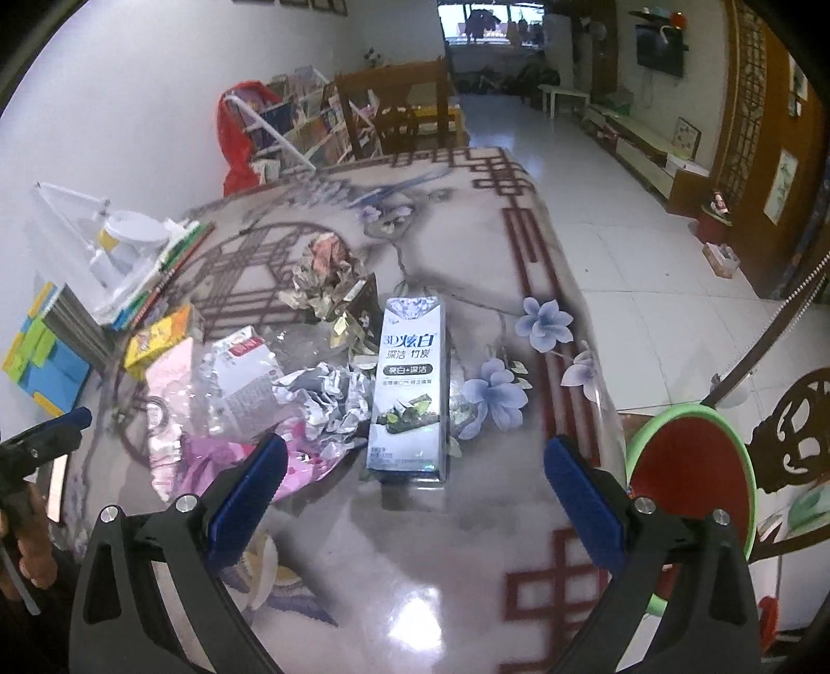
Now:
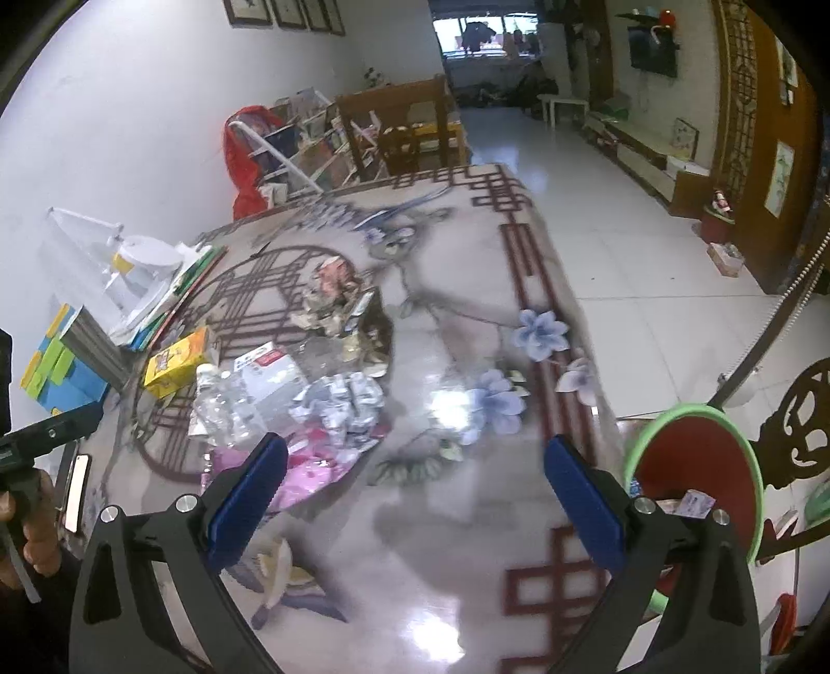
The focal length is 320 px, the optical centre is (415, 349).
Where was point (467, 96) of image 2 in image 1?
[467, 82]
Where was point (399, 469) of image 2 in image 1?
hidden
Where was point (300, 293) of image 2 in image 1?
[290, 271]
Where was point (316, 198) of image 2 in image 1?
[310, 175]
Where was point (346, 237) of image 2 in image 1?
[340, 214]
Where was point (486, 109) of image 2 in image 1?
[486, 96]
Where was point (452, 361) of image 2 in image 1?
[450, 349]
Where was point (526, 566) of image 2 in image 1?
[526, 570]
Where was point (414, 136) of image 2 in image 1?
[413, 117]
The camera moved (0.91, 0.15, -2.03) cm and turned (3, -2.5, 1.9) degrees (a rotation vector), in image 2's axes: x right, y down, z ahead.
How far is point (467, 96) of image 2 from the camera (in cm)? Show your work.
In image 1: (467, 82)
Lens distortion: too large to triangulate
Estimated depth ≈ 384.0 cm
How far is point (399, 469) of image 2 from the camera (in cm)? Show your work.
In image 1: hidden, so can't triangulate
Estimated depth ≈ 24.3 cm
